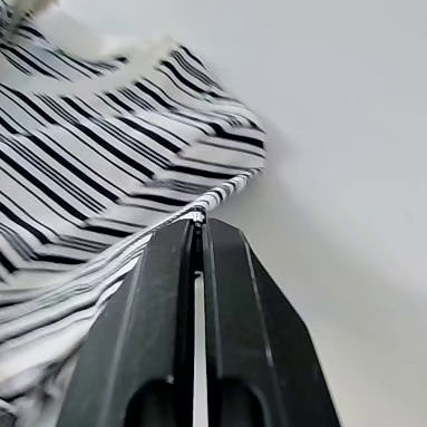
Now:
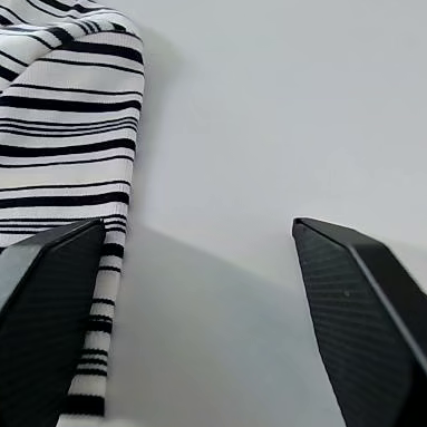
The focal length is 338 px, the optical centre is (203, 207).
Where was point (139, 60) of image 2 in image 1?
[263, 147]
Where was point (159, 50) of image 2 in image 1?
[271, 133]
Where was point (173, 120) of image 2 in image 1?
[282, 191]
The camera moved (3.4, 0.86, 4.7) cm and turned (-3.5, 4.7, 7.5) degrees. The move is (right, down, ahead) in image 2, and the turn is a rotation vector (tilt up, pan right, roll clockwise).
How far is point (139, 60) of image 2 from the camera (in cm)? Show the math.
Same point in image 1: (263, 147)
Lens distortion: small
With the camera's turn undone = (263, 147) rotated by (3.5, -4.7, -7.5) degrees = (226, 121)
Disparity in x = 226 - 139 = 87 px
Pixels from centre = 226 - 203 = 23 px
Depth = (focal length · move right - pixels from centre · move ahead) / disparity = (338 · 3.4 - 23 · 4.7) / 87 = (1149.2 - 108.1) / 87 = 1041.1 / 87 = 12.0 cm
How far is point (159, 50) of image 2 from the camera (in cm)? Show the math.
Same point in image 1: (271, 133)
Lens distortion: small
With the camera's turn undone = (271, 133) rotated by (3.5, -4.7, -7.5) degrees = (232, 106)
Disparity in x = 232 - 159 = 73 px
Pixels from centre = 232 - 203 = 29 px
Depth = (focal length · move right - pixels from centre · move ahead) / disparity = (338 · 3.4 - 29 · 4.7) / 73 = (1149.2 - 136.3) / 73 = 1012.9 / 73 = 13.9 cm
